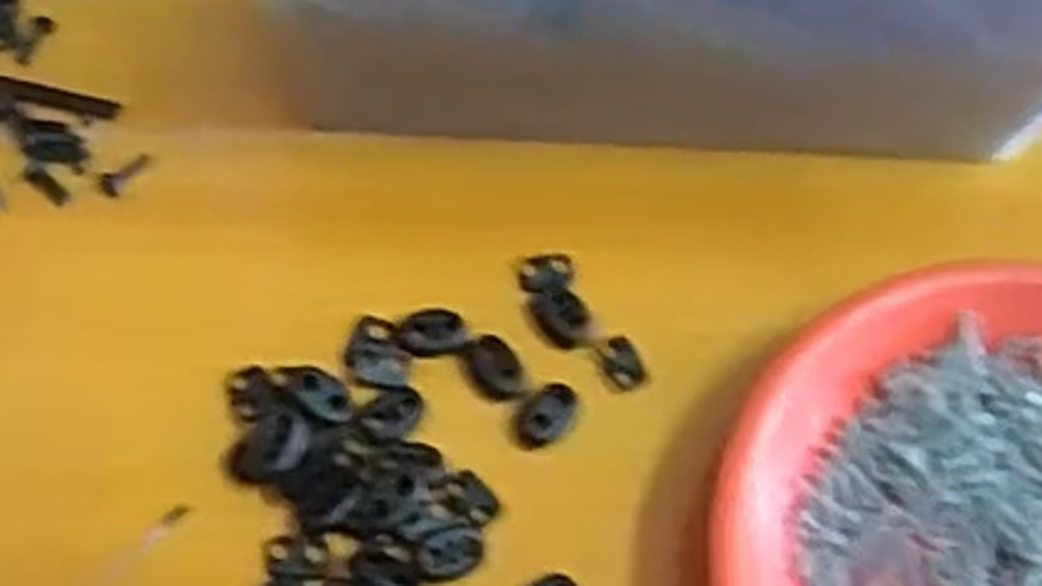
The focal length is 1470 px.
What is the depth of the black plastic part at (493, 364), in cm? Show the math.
Edges: (475, 339), (512, 400)
Actual span: about 2.1 cm
Span in pixels = sqrt((512 - 475)^2 + (400 - 339)^2) = 71 px
Distance = focal length * actual span / span in pixels = 1470 * 2.1 / 71 = 43.5 cm
